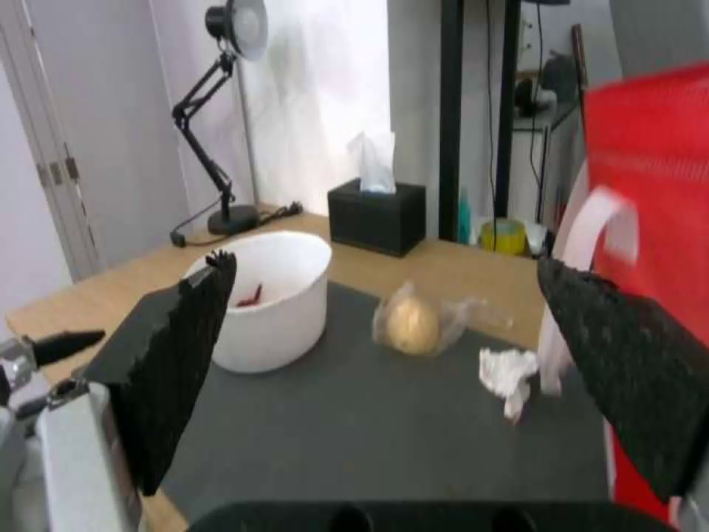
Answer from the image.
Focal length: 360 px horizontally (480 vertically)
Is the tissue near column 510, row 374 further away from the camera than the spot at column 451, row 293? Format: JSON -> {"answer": false}
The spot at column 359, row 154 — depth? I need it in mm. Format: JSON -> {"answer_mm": 931}
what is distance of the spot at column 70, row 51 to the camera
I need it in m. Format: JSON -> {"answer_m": 1.093}
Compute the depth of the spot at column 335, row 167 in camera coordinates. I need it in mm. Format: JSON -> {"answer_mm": 1008}
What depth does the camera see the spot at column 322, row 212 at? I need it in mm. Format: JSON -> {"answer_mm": 1087}
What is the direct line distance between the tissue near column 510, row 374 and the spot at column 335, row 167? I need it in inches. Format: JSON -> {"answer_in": 27.6}
